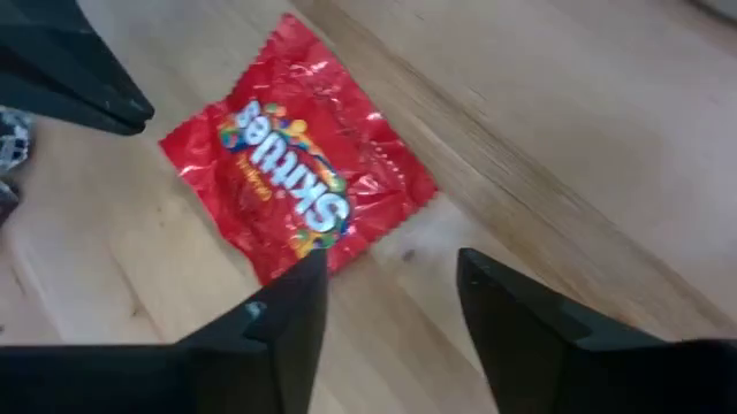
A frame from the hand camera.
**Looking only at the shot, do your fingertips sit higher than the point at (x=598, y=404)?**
Yes.

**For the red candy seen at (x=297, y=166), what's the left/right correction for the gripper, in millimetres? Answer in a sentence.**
Laterally, the red candy seen at (x=297, y=166) lies away from the gripper tips by 34 mm to the left.

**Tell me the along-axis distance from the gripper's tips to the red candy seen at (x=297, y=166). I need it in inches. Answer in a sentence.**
The gripper's remaining advance to be level with the red candy seen at (x=297, y=166) is 1.2 in.

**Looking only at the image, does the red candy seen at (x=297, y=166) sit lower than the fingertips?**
No.

